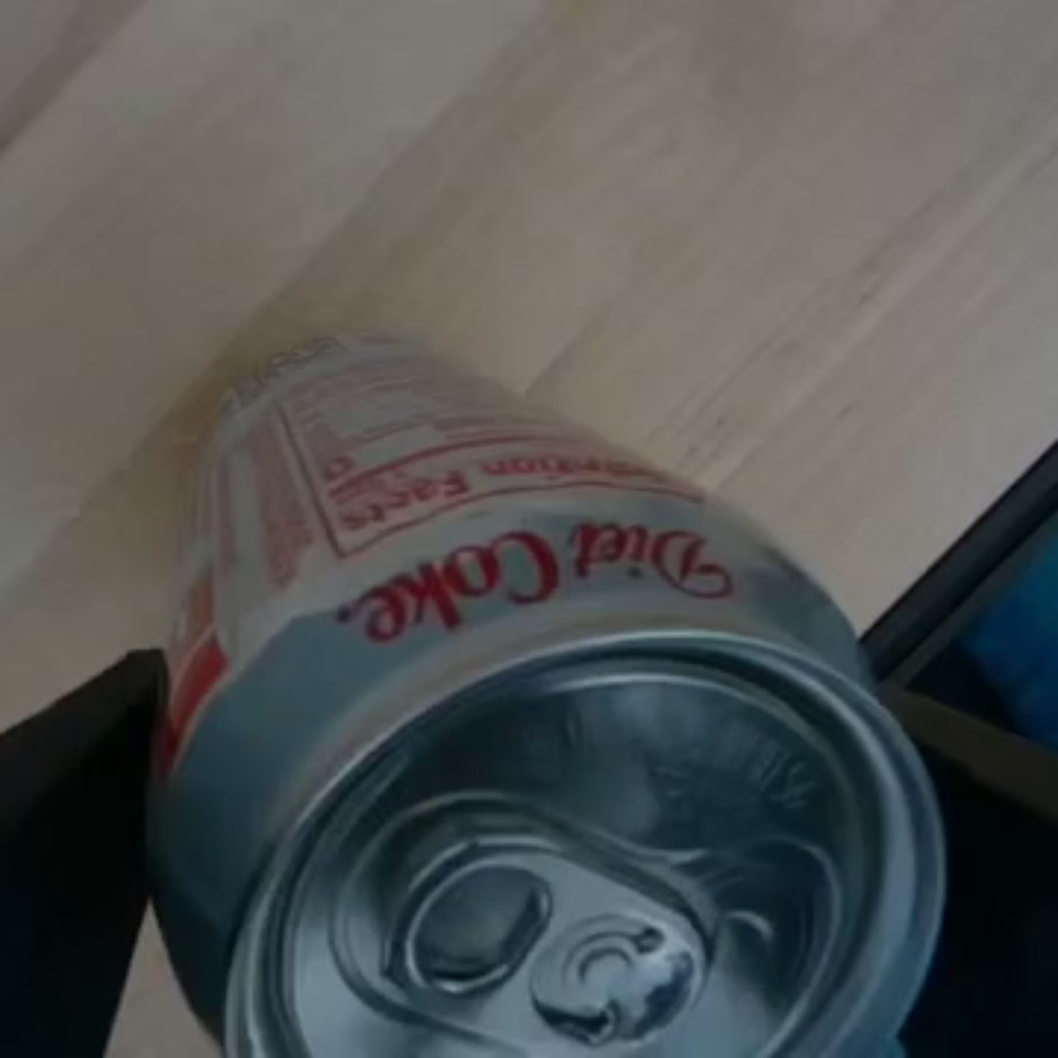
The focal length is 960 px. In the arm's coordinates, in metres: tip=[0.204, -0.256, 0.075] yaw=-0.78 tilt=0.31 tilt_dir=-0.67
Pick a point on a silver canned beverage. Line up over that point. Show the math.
Silver canned beverage: pixel (542, 827)
Where the gripper would land: (502, 704)
Offset right in the image ≈ -0.013 m, ignoring height (the point only appears right of the landing spot because of the viewpoint)
Offset up in the image ≈ 0.012 m, ignoring height (the point only appears below the landing spot because of the viewpoint)
Image right, in the arm's axes = (cos(yaw), sin(yaw)) = (cos(-0.78), sin(-0.78)) = (0.711, -0.703)
Image up, in the arm's axes = (-sin(yaw), cos(yaw)) = (0.703, 0.711)
Move = offset right × image right + offset up × image up = -0.013 × (0.711, -0.703) + 0.012 × (0.703, 0.711) = (-0.001, 0.018) m
Goal = tip + move = (0.204, -0.256) + (-0.001, 0.018) = (0.203, -0.238) m
Distance to move = √((-0.001)² + 0.018²) = 0.018 m
Lined up before moving (within 0.02 m)? 0.018 < 0.02, so yes
